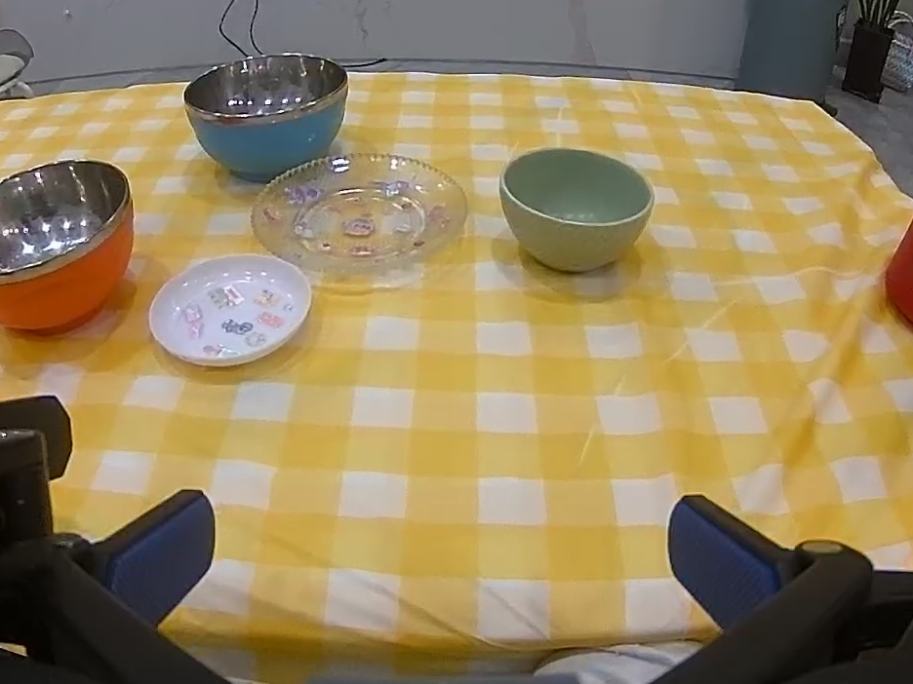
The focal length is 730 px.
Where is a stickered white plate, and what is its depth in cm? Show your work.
Location: (230, 309)
Opposite edges: (148, 320), (310, 300)
Size in the image = sqrt((310 - 148)^2 + (320 - 300)^2) = 163 px
True size: about 9.9 cm
Depth = focal length * true size / size in the image = 730 * 9.9 / 163 = 44.3 cm
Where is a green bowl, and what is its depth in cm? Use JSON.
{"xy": [566, 186], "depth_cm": 48.9}
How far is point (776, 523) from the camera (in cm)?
31.9
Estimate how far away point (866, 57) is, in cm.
176.6
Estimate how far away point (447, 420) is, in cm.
37.3
